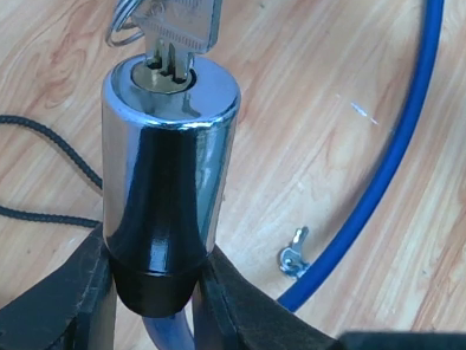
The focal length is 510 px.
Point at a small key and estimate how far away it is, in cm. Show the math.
Position in the image: (176, 19)
Endpoints: (134, 12), (219, 12)
Apparent size = 219 - 134 = 85 px
Physical size: about 1.4 cm
Depth = focal length * physical size / apparent size = 510 * 1.4 / 85 = 8.4 cm
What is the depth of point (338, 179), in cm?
36.1
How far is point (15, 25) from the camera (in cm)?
33.3
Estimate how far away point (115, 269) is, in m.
0.113
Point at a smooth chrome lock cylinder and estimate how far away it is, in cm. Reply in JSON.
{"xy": [169, 115], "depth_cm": 8.5}
